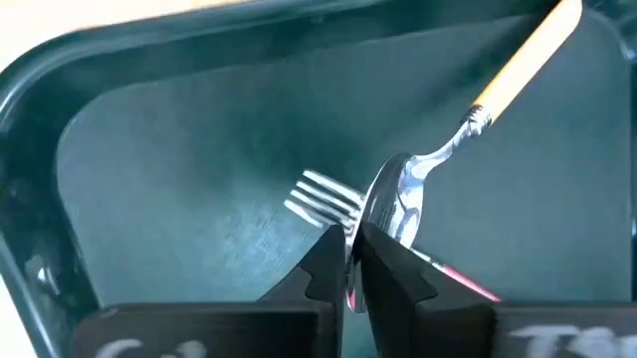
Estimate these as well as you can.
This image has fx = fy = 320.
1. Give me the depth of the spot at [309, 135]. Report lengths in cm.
16.4 centimetres
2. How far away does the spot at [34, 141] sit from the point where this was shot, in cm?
14.6 centimetres
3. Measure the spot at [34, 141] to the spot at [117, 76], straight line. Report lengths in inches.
1.9 inches
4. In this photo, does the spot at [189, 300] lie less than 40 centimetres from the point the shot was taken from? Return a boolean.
true
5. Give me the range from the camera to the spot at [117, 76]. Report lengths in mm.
149 millimetres
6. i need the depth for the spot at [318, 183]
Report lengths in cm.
16.7 centimetres
